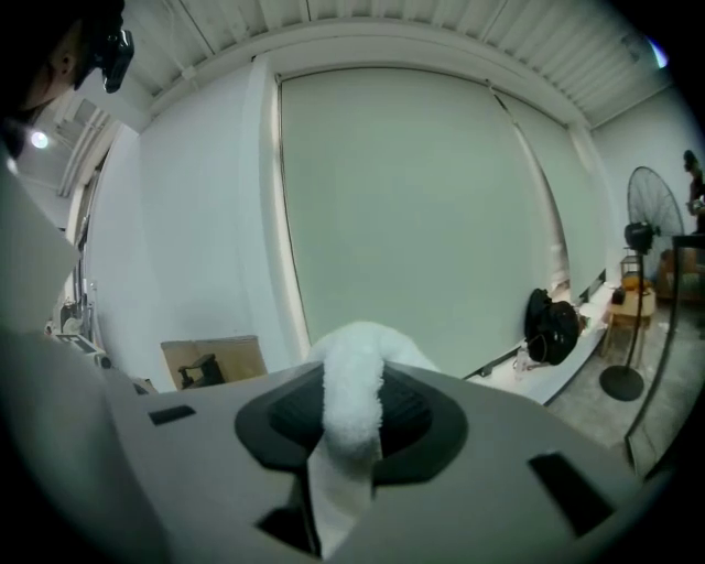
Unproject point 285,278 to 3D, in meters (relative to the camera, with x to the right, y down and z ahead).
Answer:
(-0.236, -0.001, 0.571)

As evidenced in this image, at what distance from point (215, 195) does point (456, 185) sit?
109.6cm

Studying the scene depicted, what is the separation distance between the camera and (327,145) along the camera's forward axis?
662 mm

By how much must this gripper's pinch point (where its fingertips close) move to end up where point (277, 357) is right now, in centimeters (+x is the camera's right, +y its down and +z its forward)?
(-23.0, 19.8, 36.5)

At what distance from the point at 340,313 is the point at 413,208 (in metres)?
0.557

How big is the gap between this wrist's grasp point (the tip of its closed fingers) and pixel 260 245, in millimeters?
480

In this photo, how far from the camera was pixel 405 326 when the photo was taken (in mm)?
686

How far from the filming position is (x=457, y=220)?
0.705m

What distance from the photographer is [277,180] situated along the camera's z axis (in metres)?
0.606

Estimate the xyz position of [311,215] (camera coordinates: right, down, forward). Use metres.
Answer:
(-0.168, -0.262, 0.652)

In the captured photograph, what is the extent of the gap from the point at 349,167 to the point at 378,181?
0.143 meters

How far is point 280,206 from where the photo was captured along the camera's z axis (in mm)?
609

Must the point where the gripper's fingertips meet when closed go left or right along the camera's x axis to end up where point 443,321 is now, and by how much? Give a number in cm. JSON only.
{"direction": "right", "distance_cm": 43.4}

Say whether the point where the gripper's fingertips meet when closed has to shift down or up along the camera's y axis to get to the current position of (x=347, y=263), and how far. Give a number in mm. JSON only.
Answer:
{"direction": "up", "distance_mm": 112}

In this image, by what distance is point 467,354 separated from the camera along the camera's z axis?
0.715 meters

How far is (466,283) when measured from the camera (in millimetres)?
712

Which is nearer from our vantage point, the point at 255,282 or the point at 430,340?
the point at 255,282

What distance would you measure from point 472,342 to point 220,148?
150.3 cm

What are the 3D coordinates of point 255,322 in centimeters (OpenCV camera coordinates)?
(-30.4, 13.8, 47.0)

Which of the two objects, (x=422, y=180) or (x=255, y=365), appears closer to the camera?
(x=255, y=365)

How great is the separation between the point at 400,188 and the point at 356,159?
247mm

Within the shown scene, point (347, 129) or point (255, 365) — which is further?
point (347, 129)

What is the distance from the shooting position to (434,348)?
2.293 ft

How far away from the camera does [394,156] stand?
0.681m

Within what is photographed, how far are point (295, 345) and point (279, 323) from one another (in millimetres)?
115
